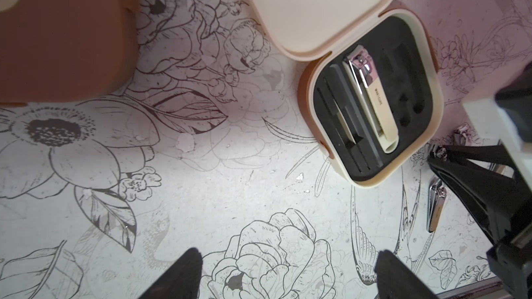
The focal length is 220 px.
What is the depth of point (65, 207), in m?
0.13
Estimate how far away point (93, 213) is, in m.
0.14
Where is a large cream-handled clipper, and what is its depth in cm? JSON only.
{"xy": [359, 64], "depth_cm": 15.8}
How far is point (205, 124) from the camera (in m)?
0.15
